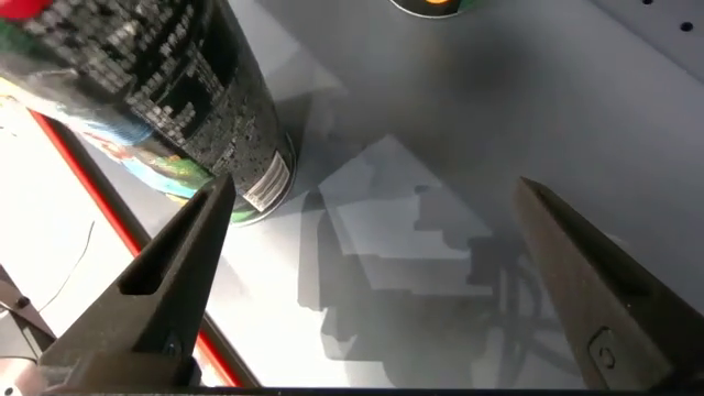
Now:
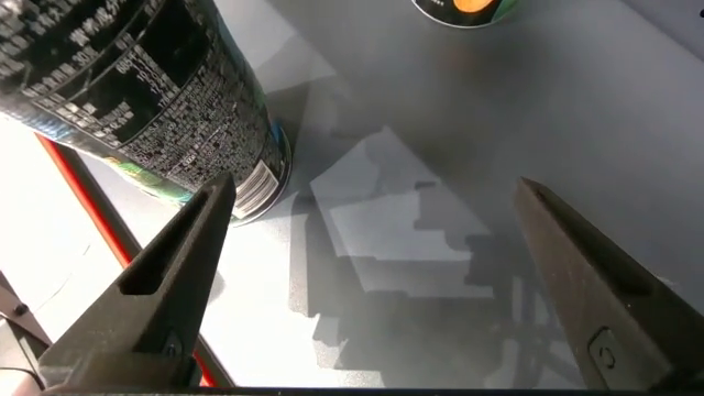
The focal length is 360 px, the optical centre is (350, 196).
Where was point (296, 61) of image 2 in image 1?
[302, 69]
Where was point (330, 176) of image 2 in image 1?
[336, 178]
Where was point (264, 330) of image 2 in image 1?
[275, 325]
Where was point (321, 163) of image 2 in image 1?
[328, 166]
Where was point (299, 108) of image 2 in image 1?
[306, 114]
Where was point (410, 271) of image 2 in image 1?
[413, 267]
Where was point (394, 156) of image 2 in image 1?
[396, 159]
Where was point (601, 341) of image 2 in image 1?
on the gripper
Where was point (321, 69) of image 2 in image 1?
[326, 77]
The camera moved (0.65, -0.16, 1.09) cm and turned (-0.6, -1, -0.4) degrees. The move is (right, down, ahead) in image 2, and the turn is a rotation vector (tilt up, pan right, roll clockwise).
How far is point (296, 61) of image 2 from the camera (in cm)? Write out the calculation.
Match in image 1: (302, 69)
Lens distortion: small
Corrected for the turn = (302, 69) rotated by (0.6, 1, 0.4) degrees = (309, 65)
Shift in x = 309 - 296 = 13 px
Pixels from centre = 309 - 350 = -41 px
Depth = (focal length * move right - pixels from centre * move ahead) / shift = (360 * 0.65 - (-41) * 1.09) / 13 = (234 - (-44.69)) / 13 = 278.69 / 13 = 21.4 cm
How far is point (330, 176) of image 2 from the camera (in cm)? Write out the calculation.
Match in image 1: (336, 178)
Lens distortion: small
Corrected for the turn = (336, 178) rotated by (0.6, 1, 0.4) degrees = (342, 174)
Shift in x = 342 - 330 = 12 px
Pixels from centre = 342 - 350 = -8 px
Depth = (focal length * move right - pixels from centre * move ahead) / shift = (360 * 0.65 - (-8) * 1.09) / 12 = (234 - (-8.72)) / 12 = 242.72 / 12 = 20.2 cm
